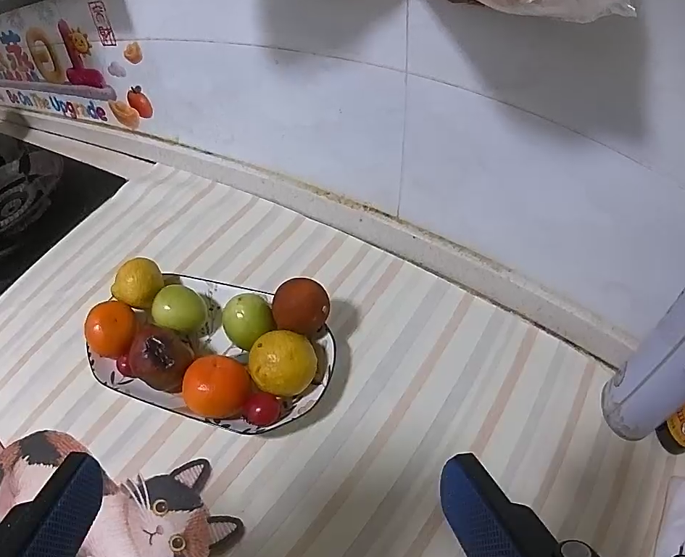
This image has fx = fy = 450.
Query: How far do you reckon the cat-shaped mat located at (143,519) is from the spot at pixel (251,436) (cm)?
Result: 13
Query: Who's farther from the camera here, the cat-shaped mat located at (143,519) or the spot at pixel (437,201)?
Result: spot at pixel (437,201)
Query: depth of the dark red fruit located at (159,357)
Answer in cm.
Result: 38
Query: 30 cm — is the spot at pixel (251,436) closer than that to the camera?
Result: no
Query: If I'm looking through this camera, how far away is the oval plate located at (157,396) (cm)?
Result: 41
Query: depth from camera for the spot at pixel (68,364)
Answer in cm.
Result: 45
